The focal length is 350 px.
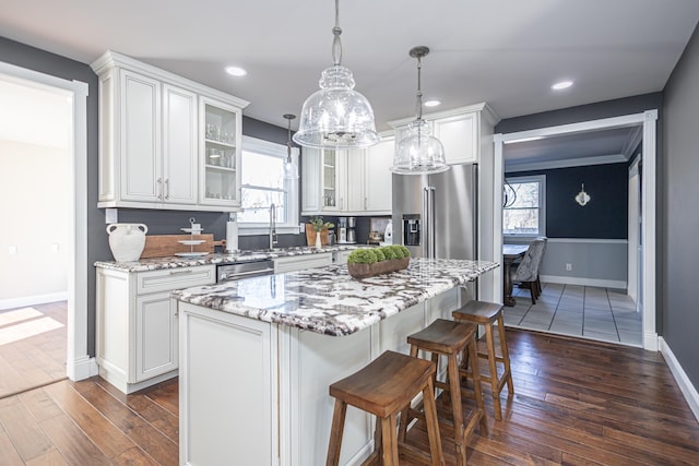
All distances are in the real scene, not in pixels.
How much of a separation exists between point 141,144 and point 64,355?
2.05m

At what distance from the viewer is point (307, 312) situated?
3.84 ft

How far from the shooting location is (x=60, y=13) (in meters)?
2.06

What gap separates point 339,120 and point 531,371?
8.34 feet

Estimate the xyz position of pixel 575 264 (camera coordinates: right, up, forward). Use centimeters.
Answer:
(444, -62, 682)

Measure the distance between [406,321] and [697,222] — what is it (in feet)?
6.49

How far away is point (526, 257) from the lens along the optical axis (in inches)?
205

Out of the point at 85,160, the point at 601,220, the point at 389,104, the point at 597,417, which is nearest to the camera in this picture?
the point at 597,417

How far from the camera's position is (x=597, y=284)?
655 cm

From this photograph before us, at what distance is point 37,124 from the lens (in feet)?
13.9

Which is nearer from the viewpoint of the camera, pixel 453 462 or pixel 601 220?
pixel 453 462

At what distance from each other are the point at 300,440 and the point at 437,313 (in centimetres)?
138

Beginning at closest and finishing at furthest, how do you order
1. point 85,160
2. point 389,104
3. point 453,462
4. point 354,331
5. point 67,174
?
point 354,331 → point 453,462 → point 85,160 → point 389,104 → point 67,174

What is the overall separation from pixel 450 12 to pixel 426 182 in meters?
2.02

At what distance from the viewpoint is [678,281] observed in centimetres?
265

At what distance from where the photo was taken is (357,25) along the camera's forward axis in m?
2.19

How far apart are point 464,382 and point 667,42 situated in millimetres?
2782

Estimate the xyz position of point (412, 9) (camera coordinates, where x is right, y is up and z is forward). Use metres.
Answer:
(0.37, 1.30, 2.02)

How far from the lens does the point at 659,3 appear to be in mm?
1982

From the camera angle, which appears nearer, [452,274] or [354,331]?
[354,331]

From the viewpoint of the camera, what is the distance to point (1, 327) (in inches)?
154

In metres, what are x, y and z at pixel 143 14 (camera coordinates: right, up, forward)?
(-1.23, 1.31, 2.07)

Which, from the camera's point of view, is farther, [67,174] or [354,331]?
[67,174]
